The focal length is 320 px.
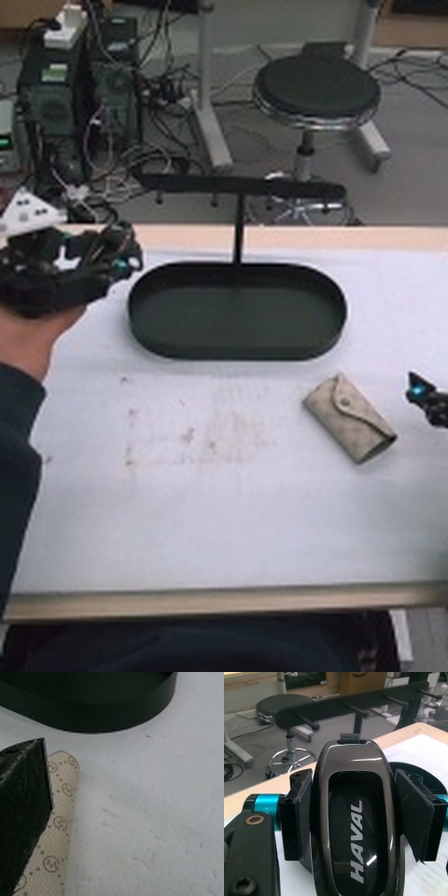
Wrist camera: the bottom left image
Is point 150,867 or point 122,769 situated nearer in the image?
point 150,867

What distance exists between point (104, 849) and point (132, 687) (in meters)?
0.167

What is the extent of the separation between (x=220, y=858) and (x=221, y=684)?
187 millimetres

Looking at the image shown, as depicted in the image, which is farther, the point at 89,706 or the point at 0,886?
the point at 89,706

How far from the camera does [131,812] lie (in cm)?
21.2

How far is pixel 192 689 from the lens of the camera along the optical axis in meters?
0.298

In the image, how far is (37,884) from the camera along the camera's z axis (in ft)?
0.509

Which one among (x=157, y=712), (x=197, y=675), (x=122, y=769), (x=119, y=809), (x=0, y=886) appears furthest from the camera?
(x=197, y=675)

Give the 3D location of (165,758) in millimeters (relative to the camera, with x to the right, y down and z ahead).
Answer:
(41, -19, 242)

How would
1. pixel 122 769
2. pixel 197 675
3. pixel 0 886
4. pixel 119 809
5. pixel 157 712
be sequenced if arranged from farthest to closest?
pixel 197 675 → pixel 157 712 → pixel 122 769 → pixel 119 809 → pixel 0 886

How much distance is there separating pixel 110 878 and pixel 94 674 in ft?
0.674

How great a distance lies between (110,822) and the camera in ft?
0.680

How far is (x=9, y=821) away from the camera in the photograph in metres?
0.083

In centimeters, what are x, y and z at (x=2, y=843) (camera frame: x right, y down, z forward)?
(-2.6, 1.4, 8.0)

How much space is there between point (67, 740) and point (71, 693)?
60 millimetres

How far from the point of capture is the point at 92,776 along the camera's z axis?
0.761ft

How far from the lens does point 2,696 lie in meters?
0.270

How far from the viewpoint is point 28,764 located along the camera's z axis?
94 mm

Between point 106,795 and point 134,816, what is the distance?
25mm

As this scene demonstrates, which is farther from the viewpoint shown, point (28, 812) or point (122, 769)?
point (122, 769)

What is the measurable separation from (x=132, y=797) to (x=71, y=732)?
8.0 centimetres

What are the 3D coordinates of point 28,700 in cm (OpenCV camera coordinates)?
(-6.4, -6.5, 25.6)

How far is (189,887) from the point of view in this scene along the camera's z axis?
17.9 centimetres
